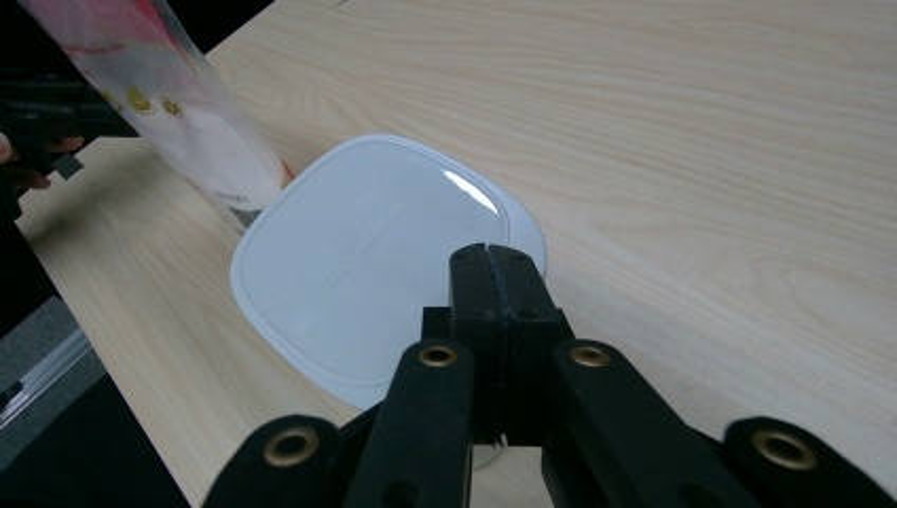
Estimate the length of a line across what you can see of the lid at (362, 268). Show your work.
Physical size ≈ 8.9 cm
Edge pixels: (270, 342), (481, 175)
Size in pixels = √((481 − 270)² + (342 − 175)²) = 269 px
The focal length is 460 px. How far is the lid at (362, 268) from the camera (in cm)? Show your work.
Depth = focal length × physical size / size in pixels = 460 × 8.9 / 269 = 15.2 cm
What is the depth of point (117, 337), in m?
0.308
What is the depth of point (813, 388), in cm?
18.5
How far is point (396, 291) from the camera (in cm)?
14.3
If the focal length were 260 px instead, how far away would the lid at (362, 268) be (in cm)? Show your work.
Depth = focal length × physical size / size in pixels = 260 × 8.9 / 269 = 8.6 cm
